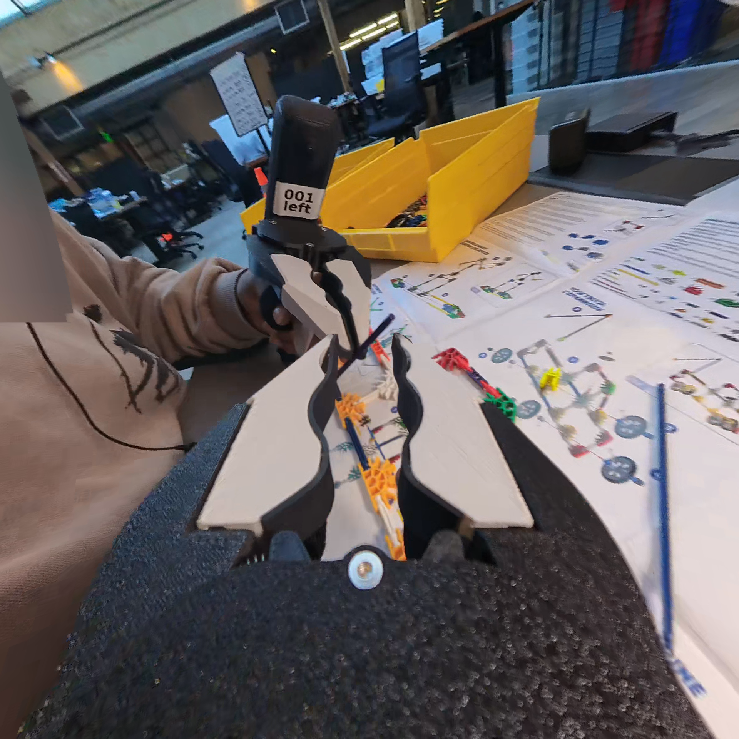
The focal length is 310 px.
Comparing how far the point at 211,484 and the point at 514,166 are from the camera, the nearer is the point at 211,484.
Comparing how far the point at 692,547 and the point at 89,15 are from the camera, the nearer is the point at 692,547.
Comparing how far the point at 209,533 and the point at 397,433 are from the camera, the nearer is the point at 209,533.
The distance between the lens and the point at 212,619 is 5 cm.
